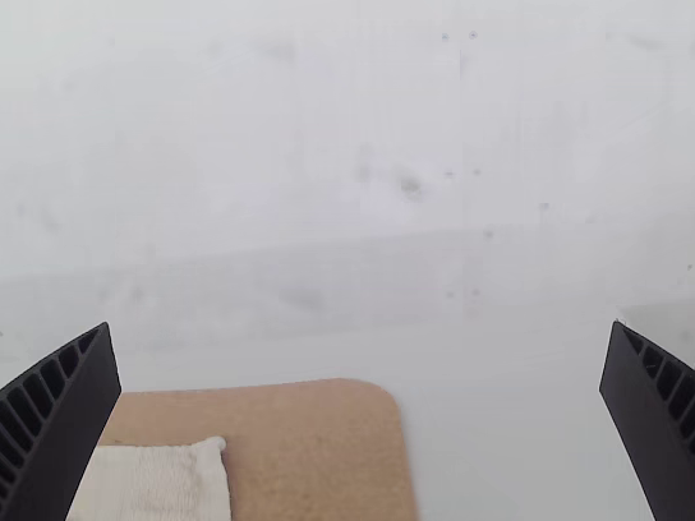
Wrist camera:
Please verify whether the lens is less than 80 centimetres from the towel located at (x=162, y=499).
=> Yes.
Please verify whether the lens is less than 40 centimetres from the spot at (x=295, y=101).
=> No.
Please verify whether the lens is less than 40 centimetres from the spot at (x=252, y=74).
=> No.
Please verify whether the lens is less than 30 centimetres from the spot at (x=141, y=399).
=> No.
